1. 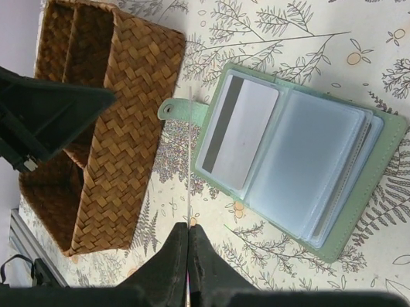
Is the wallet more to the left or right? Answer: right
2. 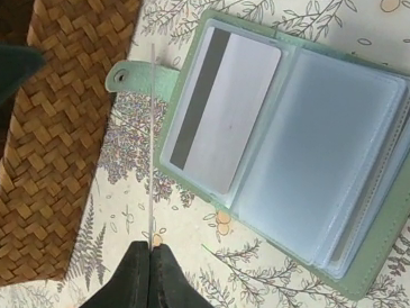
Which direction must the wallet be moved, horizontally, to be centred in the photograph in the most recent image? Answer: left
